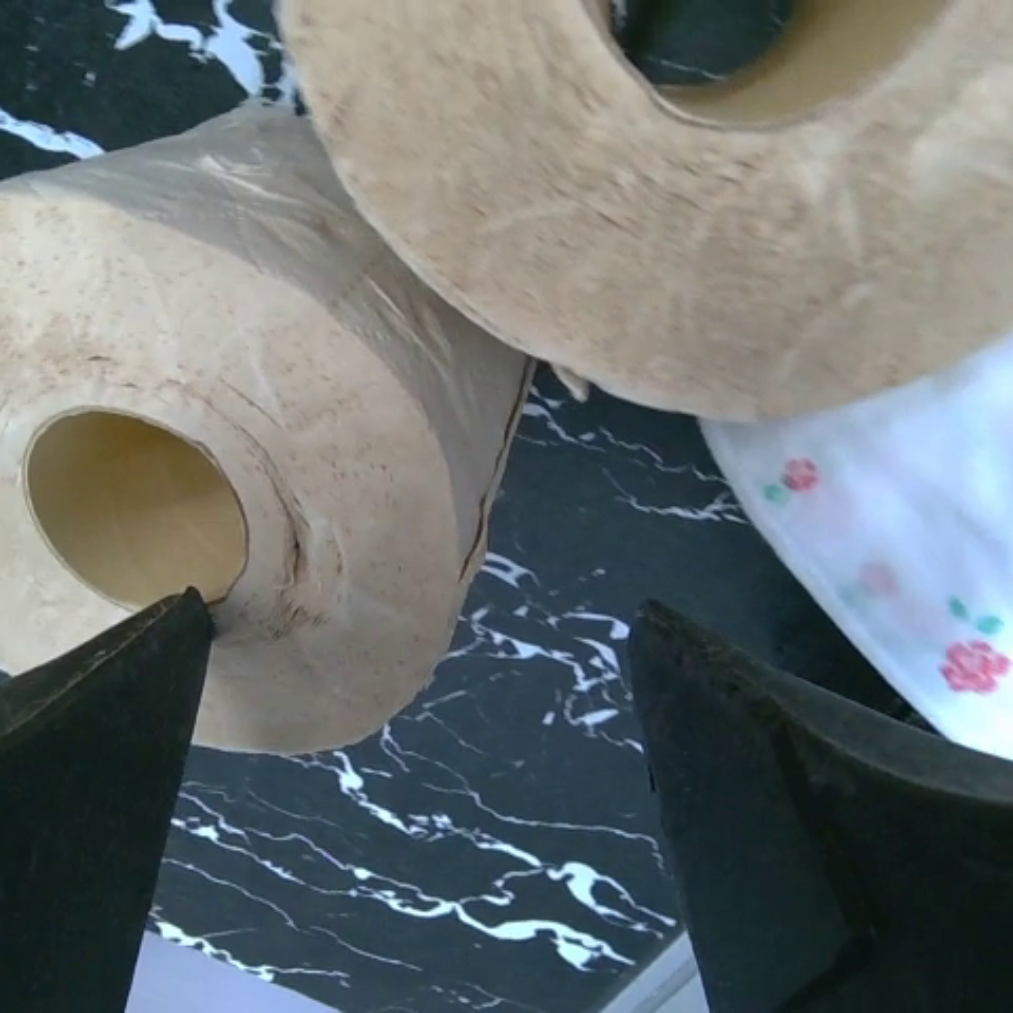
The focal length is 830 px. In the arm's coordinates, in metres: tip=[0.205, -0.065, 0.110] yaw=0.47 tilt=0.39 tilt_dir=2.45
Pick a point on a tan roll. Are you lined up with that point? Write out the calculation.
Tan roll: pixel (792, 237)
Where the gripper would land: (413, 616)
Offset right in the picture ≈ 0.049 m
Offset up in the picture ≈ 0.069 m
Picture right, in the arm's axes = (cos(yaw), sin(yaw)) = (cos(0.47), sin(0.47)) = (0.892, 0.453)
Picture up, in the arm's axes = (-sin(yaw), cos(yaw)) = (-0.453, 0.892)
Move = offset right × picture right + offset up × picture up = 0.049 × (0.892, 0.453) + 0.069 × (-0.453, 0.892) = (0.012, 0.084) m
New position = tip + move = (0.205, -0.065) + (0.012, 0.084) = (0.217, 0.019) m
Length of the move = √(0.012² + 0.084²) = 0.085 m
Lined up (within 0.02 m)? 0.085 ≥ 0.02, so no
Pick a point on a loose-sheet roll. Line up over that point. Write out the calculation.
Loose-sheet roll: pixel (140, 374)
Where the gripper would land: (413, 616)
Offset right in the picture ≈ -0.040 m
Offset up in the picture ≈ 0.046 m
Picture right, in the arm's axes = (cos(yaw), sin(yaw)) = (cos(0.47), sin(0.47)) = (0.892, 0.453)
Picture up, in the arm's axes = (-sin(yaw), cos(yaw)) = (-0.453, 0.892)
Move = offset right × picture right + offset up × picture up = -0.040 × (0.892, 0.453) + 0.046 × (-0.453, 0.892) = (-0.057, 0.023) m
New position = tip + move = (0.205, -0.065) + (-0.057, 0.023) = (0.148, -0.042) m
Length of the move = √((-0.057)² + 0.023²) = 0.061 m
Lined up to begin with (within 0.02 m)? 0.061 ≥ 0.02, so no
